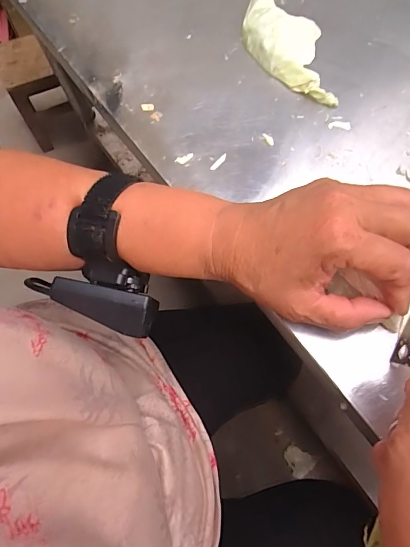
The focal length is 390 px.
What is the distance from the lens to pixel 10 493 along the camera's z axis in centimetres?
20.9

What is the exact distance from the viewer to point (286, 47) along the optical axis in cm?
33.3

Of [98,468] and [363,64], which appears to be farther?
[363,64]

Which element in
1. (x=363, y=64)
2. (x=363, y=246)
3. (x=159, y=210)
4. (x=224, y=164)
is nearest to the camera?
(x=363, y=246)

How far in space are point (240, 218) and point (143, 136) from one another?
0.462 ft

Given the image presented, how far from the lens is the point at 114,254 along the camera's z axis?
25.6cm

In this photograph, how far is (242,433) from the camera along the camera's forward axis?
0.97m

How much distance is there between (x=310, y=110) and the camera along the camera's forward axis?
1.086 feet

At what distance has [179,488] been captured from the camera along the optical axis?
349 millimetres

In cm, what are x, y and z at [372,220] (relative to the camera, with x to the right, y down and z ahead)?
(9.3, -3.0, 20.6)

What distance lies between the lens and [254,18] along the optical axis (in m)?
0.35

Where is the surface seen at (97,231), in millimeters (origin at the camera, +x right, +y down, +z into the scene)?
(-67, -27, 248)

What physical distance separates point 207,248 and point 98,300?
8.8 centimetres

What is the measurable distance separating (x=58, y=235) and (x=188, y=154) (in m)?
0.12

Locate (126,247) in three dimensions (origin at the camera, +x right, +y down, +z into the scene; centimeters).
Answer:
(-5.0, -1.7, 25.0)

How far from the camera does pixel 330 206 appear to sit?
20.5 centimetres

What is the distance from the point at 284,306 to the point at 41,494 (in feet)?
0.55

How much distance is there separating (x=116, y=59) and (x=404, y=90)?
0.905 ft

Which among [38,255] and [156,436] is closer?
[38,255]

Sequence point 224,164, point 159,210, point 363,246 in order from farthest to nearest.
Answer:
point 224,164 → point 159,210 → point 363,246

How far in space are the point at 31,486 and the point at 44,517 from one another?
0.75 inches

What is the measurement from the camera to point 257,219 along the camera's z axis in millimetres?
233
